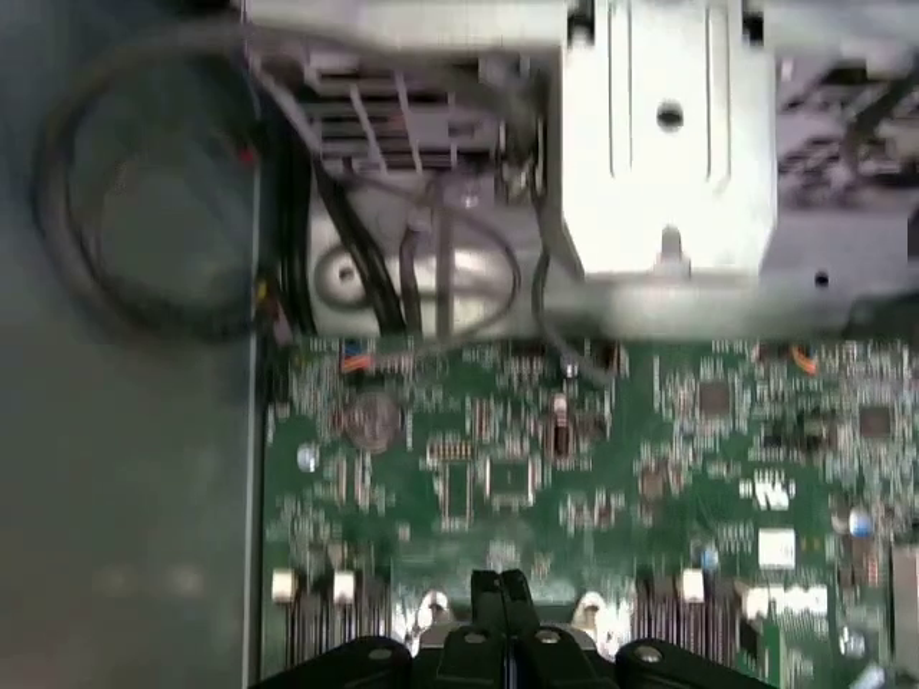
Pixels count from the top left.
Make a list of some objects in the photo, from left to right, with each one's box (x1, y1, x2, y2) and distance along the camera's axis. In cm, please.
1. black cable: [34, 17, 537, 340], 11.1 cm
2. silver metal chassis: [246, 0, 919, 337], 12.5 cm
3. green circuit board: [261, 339, 919, 688], 20.2 cm
4. black cable: [263, 99, 317, 334], 21.9 cm
5. black cable: [313, 165, 406, 334], 21.9 cm
6. black cable: [399, 224, 424, 334], 22.2 cm
7. silver metal bracket: [560, 0, 777, 276], 12.7 cm

